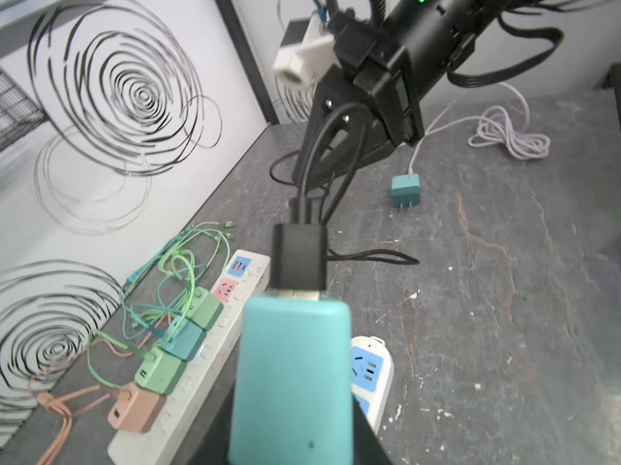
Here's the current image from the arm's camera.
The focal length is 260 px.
farther target (the point at (280, 128), the point at (162, 284)):
point at (280, 128)
camera-to-point at (25, 332) distance (cm):
42.2
the point at (93, 237) or the point at (269, 297) in front:
point at (269, 297)
the point at (54, 369) distance from lens (cm):
45.8
the point at (515, 145) / the point at (93, 237) distance (cm):
75.6
real distance the point at (269, 297) to the point at (280, 128) (cm):
77.0
the point at (515, 145) camera distance (cm):
41.3
3D distance between the point at (162, 284) and the point at (54, 369) (cm):
24.9
